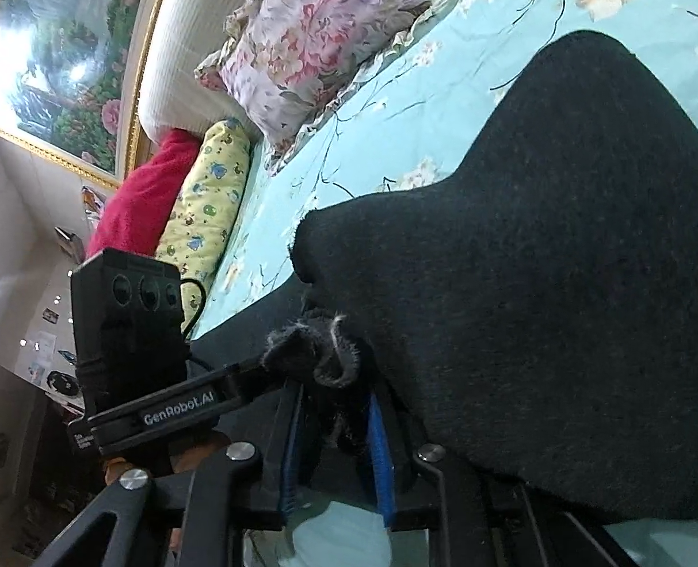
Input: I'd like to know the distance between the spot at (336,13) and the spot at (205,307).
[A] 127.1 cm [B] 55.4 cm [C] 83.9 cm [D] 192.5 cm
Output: B
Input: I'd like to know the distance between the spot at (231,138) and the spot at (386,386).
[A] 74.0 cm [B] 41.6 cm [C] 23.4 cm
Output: A
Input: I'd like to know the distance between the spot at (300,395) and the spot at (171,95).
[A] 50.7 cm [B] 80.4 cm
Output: B
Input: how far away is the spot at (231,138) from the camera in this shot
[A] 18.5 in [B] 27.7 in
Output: B
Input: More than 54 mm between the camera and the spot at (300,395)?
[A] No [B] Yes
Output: B
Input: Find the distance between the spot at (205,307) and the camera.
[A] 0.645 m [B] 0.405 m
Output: A
